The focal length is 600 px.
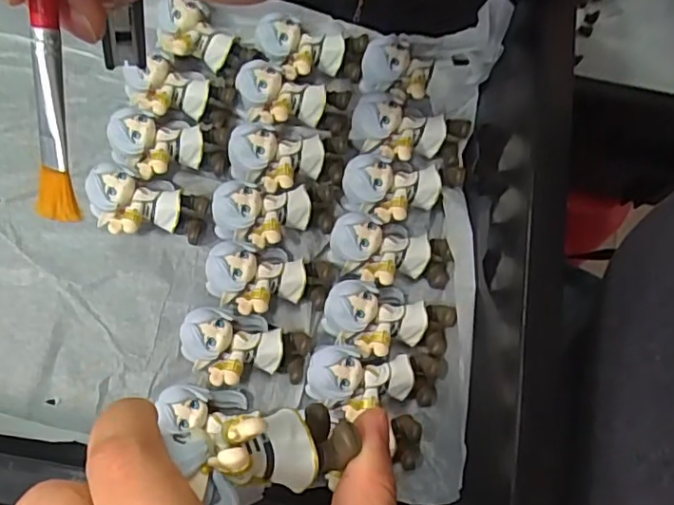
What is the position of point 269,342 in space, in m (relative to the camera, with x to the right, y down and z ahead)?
(-0.034, 0.044, 0.284)

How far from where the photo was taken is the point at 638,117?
0.60 meters

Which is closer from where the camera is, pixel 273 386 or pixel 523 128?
pixel 273 386

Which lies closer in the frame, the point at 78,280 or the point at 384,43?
the point at 78,280

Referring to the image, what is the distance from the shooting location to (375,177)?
0.33 metres

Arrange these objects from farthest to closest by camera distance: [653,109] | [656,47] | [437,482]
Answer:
[656,47] → [653,109] → [437,482]

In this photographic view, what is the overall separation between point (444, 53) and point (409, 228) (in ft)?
0.34

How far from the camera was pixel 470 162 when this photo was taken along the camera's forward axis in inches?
14.07

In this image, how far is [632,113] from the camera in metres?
0.59

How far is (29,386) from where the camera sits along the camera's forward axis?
27.5 centimetres

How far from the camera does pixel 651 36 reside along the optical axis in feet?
2.17

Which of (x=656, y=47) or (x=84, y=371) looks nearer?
(x=84, y=371)

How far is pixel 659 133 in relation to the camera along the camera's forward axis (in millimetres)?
610

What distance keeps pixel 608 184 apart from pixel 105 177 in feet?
1.88

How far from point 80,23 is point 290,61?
0.22 meters

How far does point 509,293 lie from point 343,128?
0.13 meters

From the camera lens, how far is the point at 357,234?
31.1 centimetres

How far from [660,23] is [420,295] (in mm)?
490

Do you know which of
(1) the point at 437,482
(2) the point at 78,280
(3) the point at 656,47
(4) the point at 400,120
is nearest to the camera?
(1) the point at 437,482

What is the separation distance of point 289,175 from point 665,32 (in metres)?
0.51

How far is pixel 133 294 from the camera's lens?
30.3 centimetres

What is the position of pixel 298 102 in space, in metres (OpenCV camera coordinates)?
(-0.023, -0.080, 0.341)

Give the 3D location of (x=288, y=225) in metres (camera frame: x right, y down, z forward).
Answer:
(-0.027, -0.013, 0.324)
